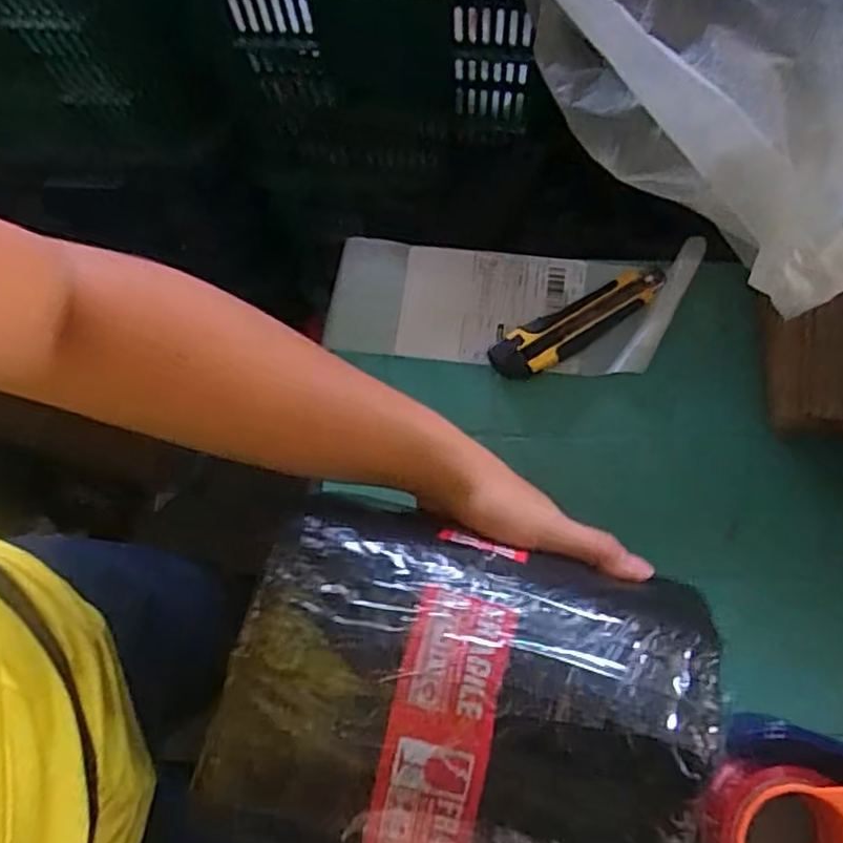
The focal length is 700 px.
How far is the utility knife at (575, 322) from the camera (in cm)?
56.9
